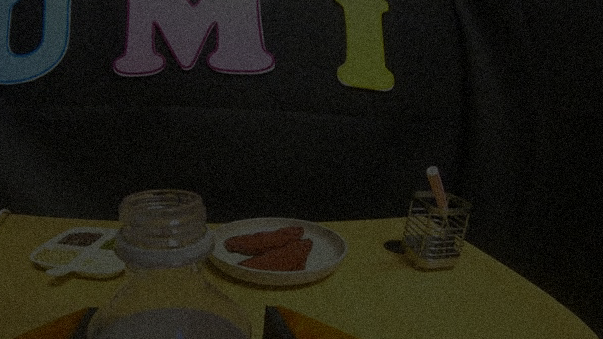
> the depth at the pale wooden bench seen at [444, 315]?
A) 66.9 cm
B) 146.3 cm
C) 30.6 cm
C
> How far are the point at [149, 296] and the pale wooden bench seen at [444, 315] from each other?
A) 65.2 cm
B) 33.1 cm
B
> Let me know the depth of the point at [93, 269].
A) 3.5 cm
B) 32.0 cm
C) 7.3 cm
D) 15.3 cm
B
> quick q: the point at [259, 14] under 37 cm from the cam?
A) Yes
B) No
B
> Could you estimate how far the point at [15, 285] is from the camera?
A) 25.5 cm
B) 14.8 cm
A
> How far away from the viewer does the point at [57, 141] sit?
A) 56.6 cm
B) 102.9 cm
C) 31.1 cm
A
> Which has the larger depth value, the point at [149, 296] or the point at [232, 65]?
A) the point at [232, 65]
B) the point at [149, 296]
A
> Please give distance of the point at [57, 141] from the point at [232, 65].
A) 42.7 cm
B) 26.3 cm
A
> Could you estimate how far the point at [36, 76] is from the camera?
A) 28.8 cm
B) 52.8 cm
B
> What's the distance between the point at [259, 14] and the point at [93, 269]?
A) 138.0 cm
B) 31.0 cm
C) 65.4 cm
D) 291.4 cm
C
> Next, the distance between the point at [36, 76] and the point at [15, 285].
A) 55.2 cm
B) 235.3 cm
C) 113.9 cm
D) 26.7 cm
A
